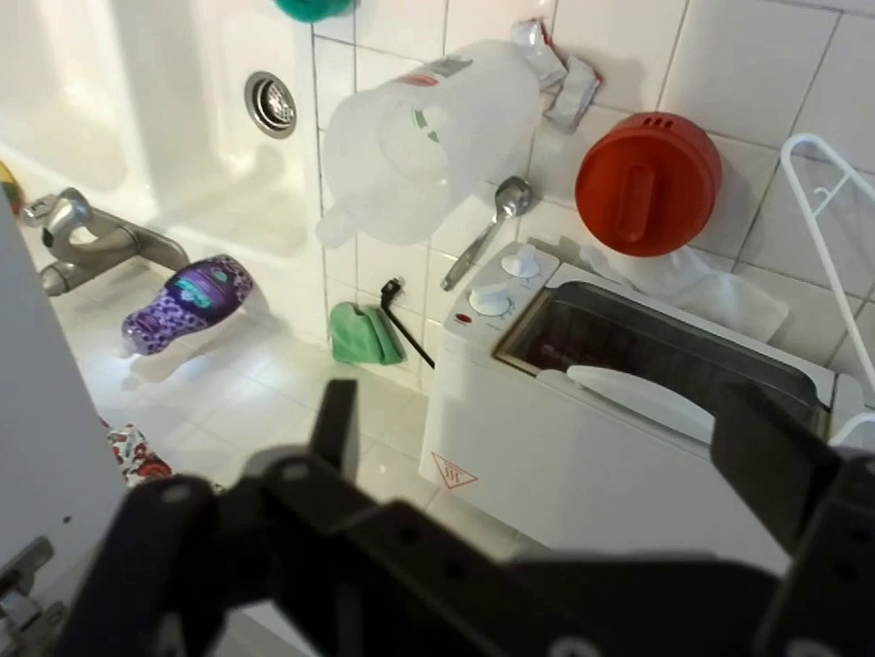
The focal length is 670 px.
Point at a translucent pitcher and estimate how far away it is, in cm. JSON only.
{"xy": [468, 129], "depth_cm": 54.7}
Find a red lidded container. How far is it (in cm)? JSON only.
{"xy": [645, 183], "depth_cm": 57.9}
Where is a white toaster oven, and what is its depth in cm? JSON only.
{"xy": [540, 456], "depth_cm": 64.2}
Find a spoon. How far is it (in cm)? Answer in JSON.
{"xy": [488, 229], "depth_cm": 77.6}
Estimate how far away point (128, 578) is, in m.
0.089
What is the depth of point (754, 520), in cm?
55.4
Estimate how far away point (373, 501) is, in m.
0.104
